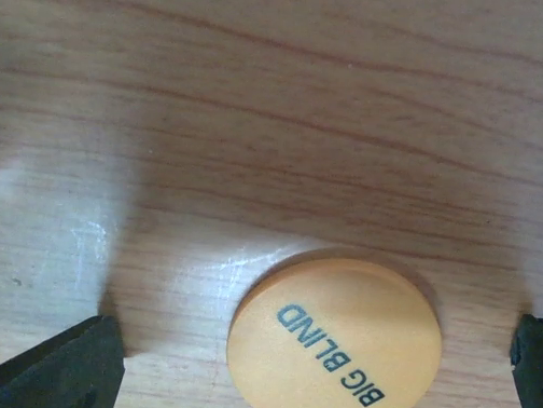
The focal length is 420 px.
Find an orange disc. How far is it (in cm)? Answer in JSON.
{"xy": [335, 349], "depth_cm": 9.3}
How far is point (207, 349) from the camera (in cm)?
9.8
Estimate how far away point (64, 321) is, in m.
0.095
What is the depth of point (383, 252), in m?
0.089
